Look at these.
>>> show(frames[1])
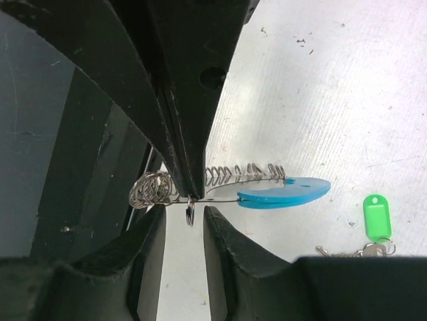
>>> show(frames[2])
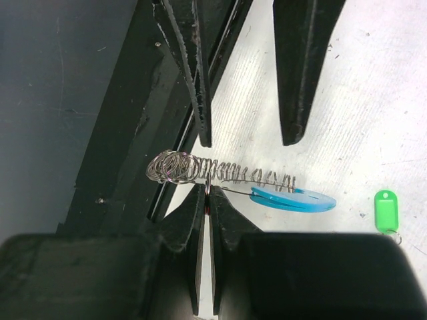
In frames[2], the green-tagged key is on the right.
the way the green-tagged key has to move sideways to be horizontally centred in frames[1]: left.
